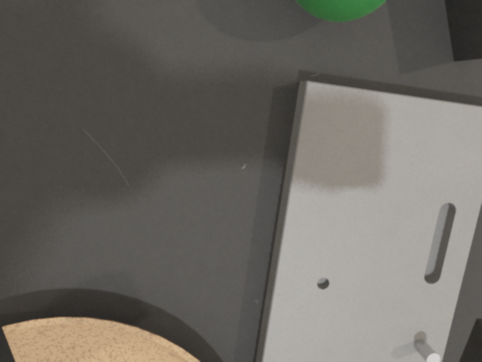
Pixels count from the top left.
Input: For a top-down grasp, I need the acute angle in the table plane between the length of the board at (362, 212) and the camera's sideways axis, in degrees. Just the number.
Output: 82
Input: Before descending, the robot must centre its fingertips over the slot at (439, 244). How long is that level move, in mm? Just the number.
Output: 91
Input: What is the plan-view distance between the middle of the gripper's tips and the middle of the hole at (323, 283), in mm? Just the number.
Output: 47
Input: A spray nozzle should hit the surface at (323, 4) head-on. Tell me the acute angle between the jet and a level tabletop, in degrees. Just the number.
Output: 23
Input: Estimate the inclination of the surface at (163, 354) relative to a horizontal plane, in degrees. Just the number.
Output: 30
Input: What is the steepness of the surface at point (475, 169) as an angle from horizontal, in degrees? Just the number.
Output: 0
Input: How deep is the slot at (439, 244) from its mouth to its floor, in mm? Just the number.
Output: 5
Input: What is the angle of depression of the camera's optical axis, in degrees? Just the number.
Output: 76
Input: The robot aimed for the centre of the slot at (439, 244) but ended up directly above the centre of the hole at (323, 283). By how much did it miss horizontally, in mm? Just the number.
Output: 51
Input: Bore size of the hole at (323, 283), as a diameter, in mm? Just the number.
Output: 5
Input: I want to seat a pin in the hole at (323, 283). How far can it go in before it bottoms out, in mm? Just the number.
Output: 3
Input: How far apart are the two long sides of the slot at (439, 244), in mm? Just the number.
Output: 7
